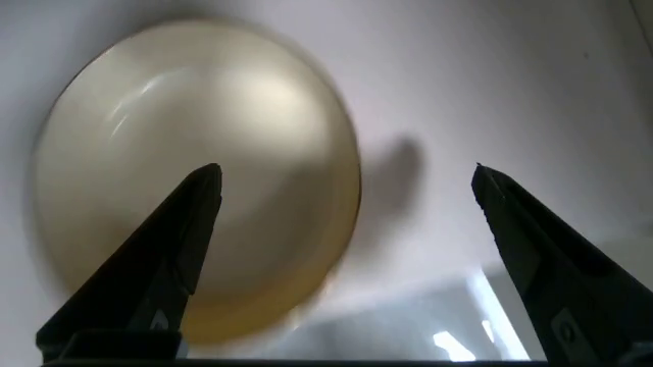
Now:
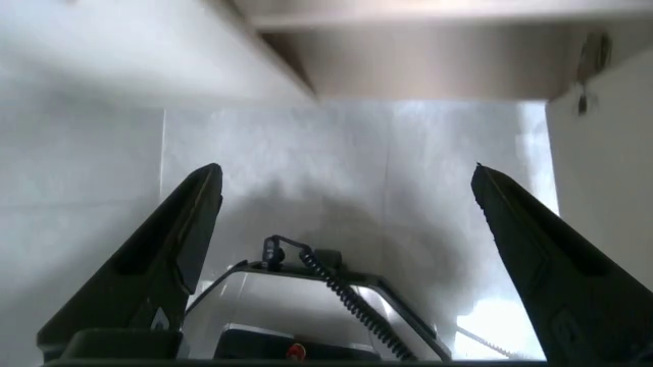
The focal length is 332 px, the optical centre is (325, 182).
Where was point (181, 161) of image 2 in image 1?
out of view
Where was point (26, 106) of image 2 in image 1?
out of view
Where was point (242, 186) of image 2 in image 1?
out of view
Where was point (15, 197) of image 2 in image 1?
out of view
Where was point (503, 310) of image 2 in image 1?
out of view
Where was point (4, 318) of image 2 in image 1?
out of view
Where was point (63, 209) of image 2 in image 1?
out of view
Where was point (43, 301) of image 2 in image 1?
out of view
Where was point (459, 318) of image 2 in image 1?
out of view
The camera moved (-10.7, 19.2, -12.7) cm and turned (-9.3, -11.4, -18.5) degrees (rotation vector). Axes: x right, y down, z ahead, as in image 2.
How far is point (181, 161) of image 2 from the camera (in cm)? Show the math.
In image 1: out of view, so can't triangulate
Depth by eye ≈ 82.6 cm
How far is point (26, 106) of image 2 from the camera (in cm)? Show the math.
In image 1: out of view, so can't triangulate
Depth by eye ≈ 52.9 cm
